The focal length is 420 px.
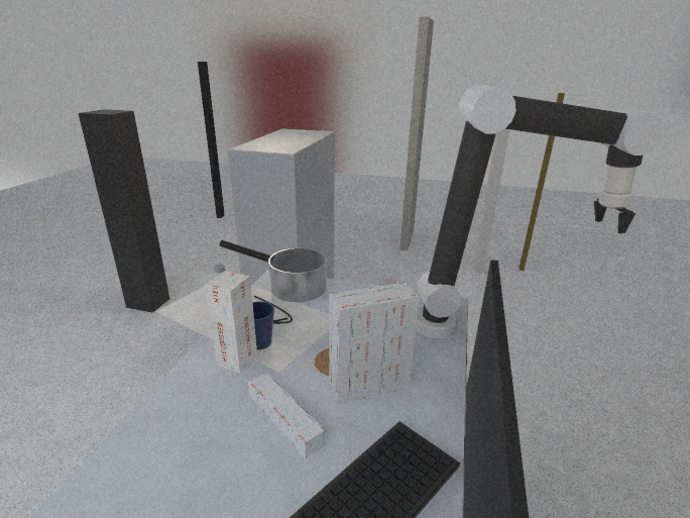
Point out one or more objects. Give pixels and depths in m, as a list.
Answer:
- keyboard (359, 508): 0.645 m
- box (371, 340): 0.815 m

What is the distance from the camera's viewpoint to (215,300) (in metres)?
0.87

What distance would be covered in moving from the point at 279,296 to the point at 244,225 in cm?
99.7

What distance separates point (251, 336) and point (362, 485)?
0.41 metres

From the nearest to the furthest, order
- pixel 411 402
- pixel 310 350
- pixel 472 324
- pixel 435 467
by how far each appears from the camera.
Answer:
pixel 435 467
pixel 411 402
pixel 310 350
pixel 472 324

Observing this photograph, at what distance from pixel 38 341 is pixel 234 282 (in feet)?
6.54

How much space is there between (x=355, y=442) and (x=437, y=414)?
179 millimetres

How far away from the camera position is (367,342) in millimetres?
813

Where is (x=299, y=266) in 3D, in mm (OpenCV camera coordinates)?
(-146, 23, 1343)

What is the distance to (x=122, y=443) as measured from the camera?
75.6 centimetres

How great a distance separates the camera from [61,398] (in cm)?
185.9

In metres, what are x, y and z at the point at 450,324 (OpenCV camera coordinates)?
(0.262, 0.164, 1.064)

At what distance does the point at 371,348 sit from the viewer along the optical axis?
82.3 centimetres

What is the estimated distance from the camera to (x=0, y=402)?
5.996 feet

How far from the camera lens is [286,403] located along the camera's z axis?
0.81m

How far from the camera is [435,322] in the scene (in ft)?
3.51

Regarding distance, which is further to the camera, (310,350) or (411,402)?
(310,350)

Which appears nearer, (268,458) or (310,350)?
(268,458)
